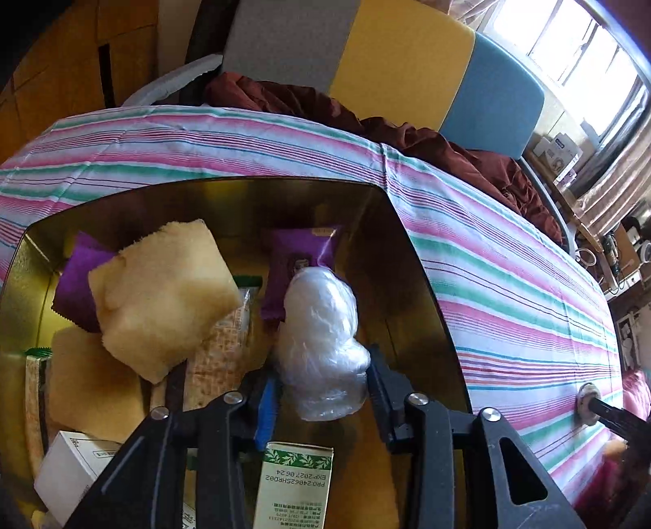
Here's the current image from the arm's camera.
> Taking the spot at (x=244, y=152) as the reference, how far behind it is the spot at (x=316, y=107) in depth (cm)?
11.2
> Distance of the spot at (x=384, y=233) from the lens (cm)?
14.9
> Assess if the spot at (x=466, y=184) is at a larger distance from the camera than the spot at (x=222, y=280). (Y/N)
Y
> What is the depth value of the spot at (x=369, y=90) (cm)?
59.0
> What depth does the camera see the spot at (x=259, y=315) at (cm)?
13.7
